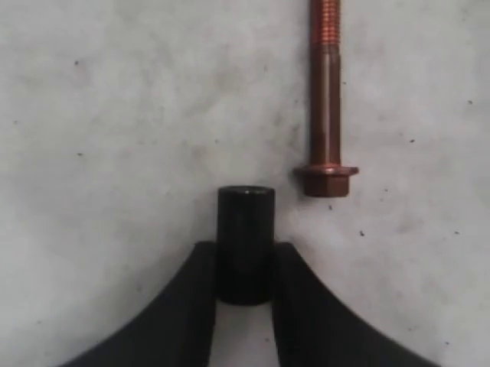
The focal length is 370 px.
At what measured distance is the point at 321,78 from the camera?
12.1cm

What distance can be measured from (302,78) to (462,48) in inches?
2.65

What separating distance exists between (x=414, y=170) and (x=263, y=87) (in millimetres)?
67

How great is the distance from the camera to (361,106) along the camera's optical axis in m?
0.136

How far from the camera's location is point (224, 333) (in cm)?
13.1

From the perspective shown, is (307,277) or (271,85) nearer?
(307,277)

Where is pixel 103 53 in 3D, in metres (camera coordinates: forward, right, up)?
(0.114, -0.043, 0.034)

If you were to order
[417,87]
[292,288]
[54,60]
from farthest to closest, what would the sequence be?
[417,87] → [54,60] → [292,288]

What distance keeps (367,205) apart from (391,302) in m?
0.042

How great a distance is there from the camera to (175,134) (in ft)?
0.401

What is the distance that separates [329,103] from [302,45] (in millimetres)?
23

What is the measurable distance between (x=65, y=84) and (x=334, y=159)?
85 mm

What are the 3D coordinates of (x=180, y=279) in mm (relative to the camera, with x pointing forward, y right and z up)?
(92, -16, -27)

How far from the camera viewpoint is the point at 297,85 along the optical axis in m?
0.129

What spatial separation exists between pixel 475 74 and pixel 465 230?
6.2cm

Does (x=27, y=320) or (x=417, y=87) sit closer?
(x=27, y=320)

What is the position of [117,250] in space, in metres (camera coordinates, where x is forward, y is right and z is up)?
(0.121, -0.041, -0.027)

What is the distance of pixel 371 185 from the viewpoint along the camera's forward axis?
141mm

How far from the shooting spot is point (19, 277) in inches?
4.50

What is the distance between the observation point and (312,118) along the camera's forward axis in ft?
0.412

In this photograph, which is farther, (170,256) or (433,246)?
(433,246)

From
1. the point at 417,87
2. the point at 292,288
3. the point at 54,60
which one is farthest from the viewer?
the point at 417,87

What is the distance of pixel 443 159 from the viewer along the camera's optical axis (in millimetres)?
148
